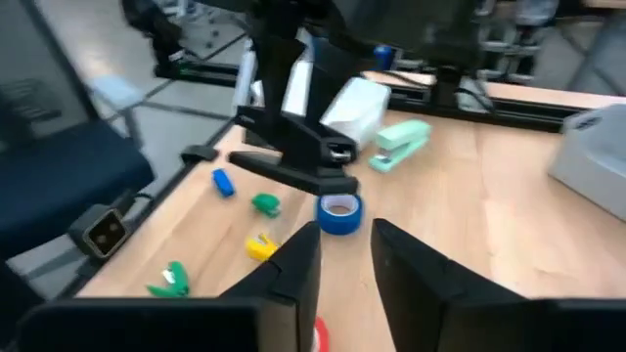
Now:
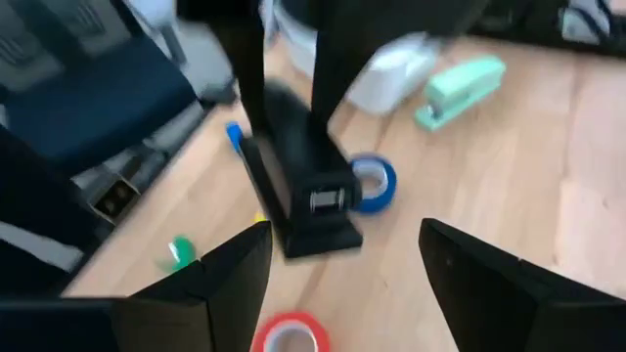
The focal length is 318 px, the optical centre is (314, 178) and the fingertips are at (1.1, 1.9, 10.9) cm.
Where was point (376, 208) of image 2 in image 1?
[350, 226]
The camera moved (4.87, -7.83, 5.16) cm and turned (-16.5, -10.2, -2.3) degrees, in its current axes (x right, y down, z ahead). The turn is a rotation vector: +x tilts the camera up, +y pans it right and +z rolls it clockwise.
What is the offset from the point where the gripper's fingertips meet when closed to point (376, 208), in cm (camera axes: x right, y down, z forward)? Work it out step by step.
Match in image 1: (350, 226)
Lens distortion: small
With the camera's turn undone = (350, 226) rotated by (16.5, 10.2, 2.3) degrees = (409, 136)
Parallax in y = 136 − 208 = -72 px
Pixels from centre = 136 − 178 = -42 px
Depth = (focal length × move down − pixels from centre × move ahead) / parallax = (318 × (-7.83) − (-42) × 5.16) / (-72) = (-2489.94 − (-216.72)) / (-72) = -2273.22 / (-72) = 31.6 cm
Right of the camera = (x − centre x) × depth / focal length = (376 − 314) × 31.6 / 318 = 6.2 cm
Down from the camera = (y − centre y) × depth / focal length = (208 − 178) × 31.6 / 318 = 3.0 cm
Offset = (right, down, depth) − fingertips = (6.2, 3.0, 31.6) − (1.1, 1.9, 10.9) = (5.1, 1.1, 20.7) cm
If I closed now, would that point be between the fingertips? no
